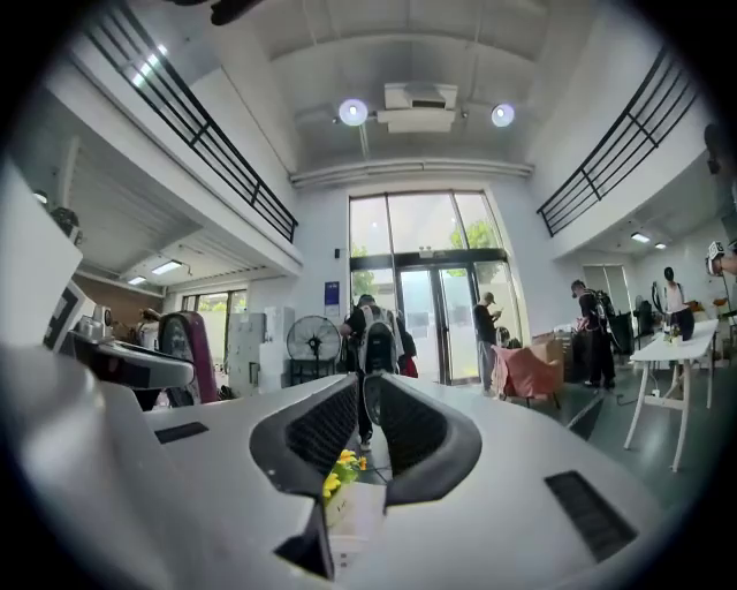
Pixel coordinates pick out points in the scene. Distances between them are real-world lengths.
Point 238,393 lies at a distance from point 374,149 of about 6.3 m.
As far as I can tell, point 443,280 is 3.3 m from the camera.
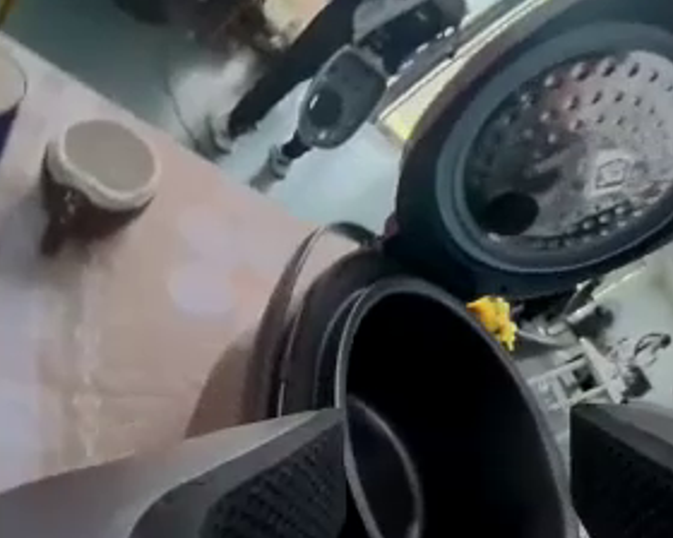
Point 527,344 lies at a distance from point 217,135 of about 1.6 m.
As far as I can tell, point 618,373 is 1.9 m from the camera.
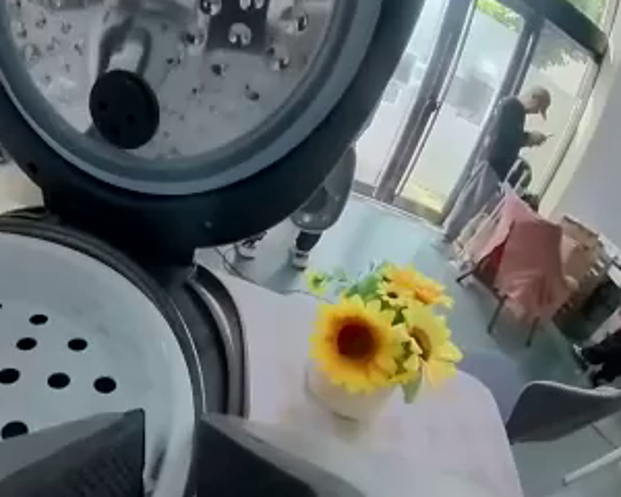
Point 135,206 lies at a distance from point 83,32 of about 0.1 m.
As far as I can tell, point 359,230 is 2.8 m from the camera.
